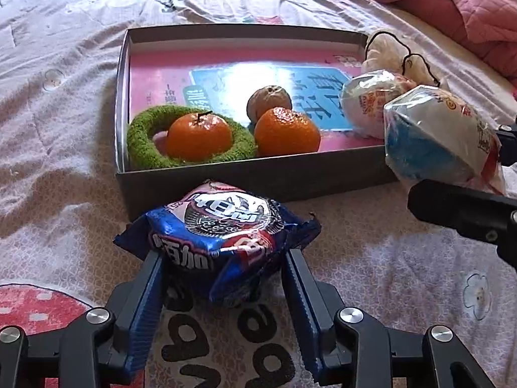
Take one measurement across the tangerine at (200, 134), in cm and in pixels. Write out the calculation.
True span ≈ 4.1 cm
Edges: (163, 153), (227, 122)
Span in pixels = √((227 - 163)² + (153 - 122)²) = 71 px
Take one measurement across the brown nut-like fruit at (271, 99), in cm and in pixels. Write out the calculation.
True span ≈ 3.3 cm
Edges: (246, 112), (288, 92)
Span in pixels = √((288 - 246)² + (112 - 92)²) = 47 px
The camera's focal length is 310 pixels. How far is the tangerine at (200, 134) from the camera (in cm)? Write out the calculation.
Distance from the camera = focal length · true span / span in pixels = 310 · 4.1 / 71 = 17.9 cm
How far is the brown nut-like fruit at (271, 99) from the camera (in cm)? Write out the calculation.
Distance from the camera = focal length · true span / span in pixels = 310 · 3.3 / 47 = 21.8 cm
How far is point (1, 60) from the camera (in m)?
0.285
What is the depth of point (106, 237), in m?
0.152
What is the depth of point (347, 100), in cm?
22.0
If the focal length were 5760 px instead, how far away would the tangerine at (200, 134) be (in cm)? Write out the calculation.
Distance from the camera = focal length · true span / span in pixels = 5760 · 4.1 / 71 = 332.6 cm
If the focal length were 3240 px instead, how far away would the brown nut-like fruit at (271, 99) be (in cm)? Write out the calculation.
Distance from the camera = focal length · true span / span in pixels = 3240 · 3.3 / 47 = 227.5 cm
